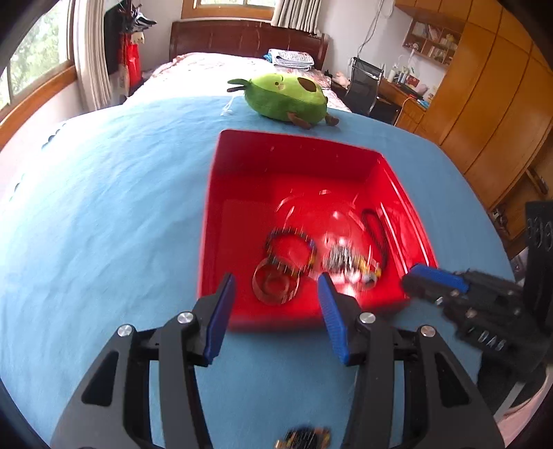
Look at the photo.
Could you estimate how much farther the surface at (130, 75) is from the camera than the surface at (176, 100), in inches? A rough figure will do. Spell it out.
Thirty inches
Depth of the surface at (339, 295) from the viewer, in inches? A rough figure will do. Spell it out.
Four inches
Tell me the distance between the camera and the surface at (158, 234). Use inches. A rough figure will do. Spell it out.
Nine inches
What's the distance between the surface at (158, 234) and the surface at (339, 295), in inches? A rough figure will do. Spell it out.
Eight inches
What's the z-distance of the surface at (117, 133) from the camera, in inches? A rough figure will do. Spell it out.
Thirteen inches
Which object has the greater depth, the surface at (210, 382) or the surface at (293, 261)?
The surface at (293, 261)
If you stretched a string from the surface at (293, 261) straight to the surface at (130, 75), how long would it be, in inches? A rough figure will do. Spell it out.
Eighty-six inches
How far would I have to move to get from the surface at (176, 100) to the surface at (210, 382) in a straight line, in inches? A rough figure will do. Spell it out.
Twenty-three inches
